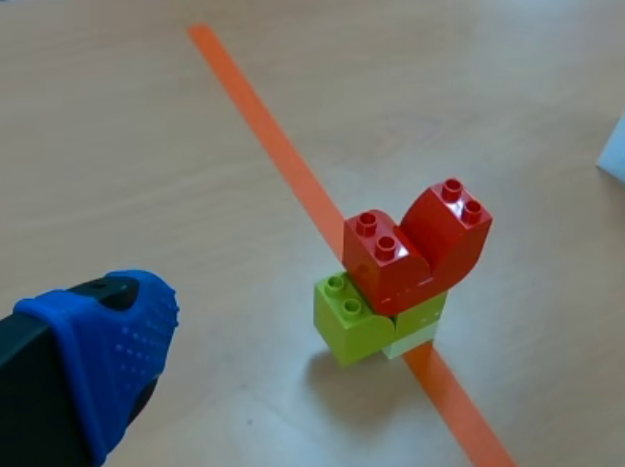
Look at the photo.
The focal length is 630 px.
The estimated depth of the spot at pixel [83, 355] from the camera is 9.0 centimetres.
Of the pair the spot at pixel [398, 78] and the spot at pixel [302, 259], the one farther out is the spot at pixel [398, 78].
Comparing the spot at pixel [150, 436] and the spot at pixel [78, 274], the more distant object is the spot at pixel [78, 274].
